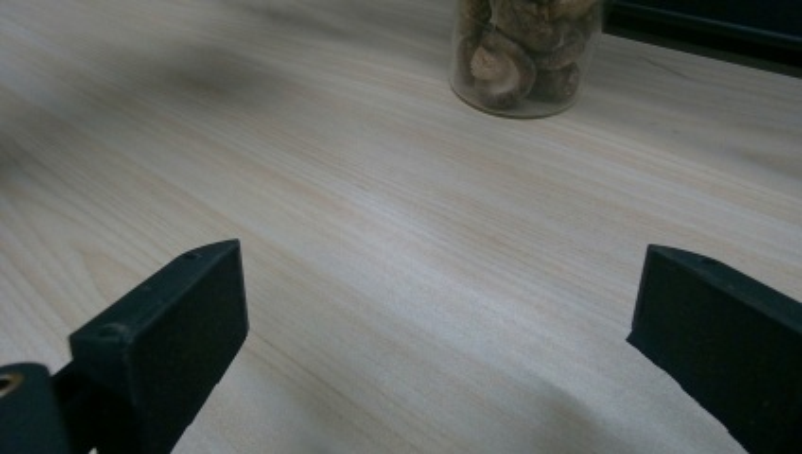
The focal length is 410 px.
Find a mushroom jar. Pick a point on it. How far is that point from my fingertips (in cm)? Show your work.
Where the fingertips would meet: at (432, 258), depth ≈ 11.2 cm
Mushroom jar: at (524, 40), depth ≈ 16.5 cm
Forward = object depth - fingertip depth = 16.5 - 11.2 = 5.3 cm
Right of the fingertips ≈ 4.2 cm
Down from the fingertips ≈ -8.4 cm
Total distance = √(forward² + right² + down²) = √(5.3² + 4.2² + (-8.4)²) = 10.8 cm
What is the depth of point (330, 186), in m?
0.162
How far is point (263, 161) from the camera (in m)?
0.173
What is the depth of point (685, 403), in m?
0.108
